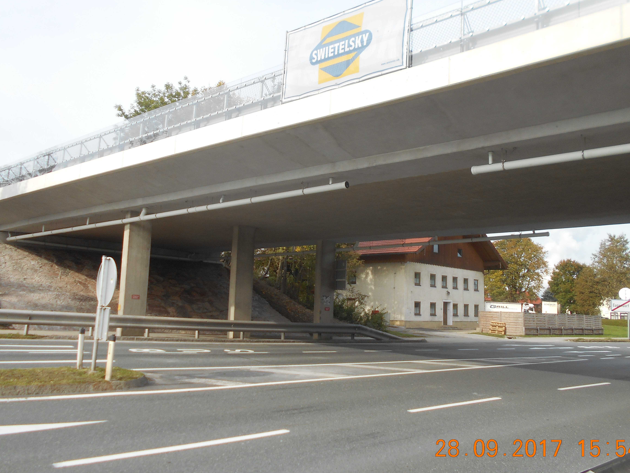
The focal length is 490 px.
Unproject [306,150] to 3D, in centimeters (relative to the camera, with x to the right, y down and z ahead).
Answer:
(-21, -231, 1309)

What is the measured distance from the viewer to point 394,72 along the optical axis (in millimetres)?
10483

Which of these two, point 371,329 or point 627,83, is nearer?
point 627,83

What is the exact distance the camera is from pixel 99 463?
4.50 m

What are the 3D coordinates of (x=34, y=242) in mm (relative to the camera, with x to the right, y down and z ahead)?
(-17059, 373, 30042)

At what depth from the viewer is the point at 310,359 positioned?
46.5 feet

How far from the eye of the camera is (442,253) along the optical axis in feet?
147

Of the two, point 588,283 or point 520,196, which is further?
point 588,283

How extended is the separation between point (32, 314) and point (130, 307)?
428 centimetres

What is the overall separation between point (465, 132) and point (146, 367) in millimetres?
8736

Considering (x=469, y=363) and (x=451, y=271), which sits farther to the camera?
(x=451, y=271)

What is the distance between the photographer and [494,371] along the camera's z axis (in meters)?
13.4

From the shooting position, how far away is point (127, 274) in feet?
67.3

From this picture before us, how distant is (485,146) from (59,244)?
28.1 m

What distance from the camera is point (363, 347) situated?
20237mm

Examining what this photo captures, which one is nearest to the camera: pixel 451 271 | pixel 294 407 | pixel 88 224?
pixel 294 407

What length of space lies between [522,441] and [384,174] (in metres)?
8.72

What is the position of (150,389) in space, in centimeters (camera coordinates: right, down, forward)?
(-271, 251, 812)

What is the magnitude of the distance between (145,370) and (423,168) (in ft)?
27.0

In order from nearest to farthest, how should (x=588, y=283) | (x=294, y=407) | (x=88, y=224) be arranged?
(x=294, y=407) < (x=88, y=224) < (x=588, y=283)

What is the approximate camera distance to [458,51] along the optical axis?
32.9 ft

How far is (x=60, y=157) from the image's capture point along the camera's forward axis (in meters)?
20.1

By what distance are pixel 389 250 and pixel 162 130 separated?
86.1 ft
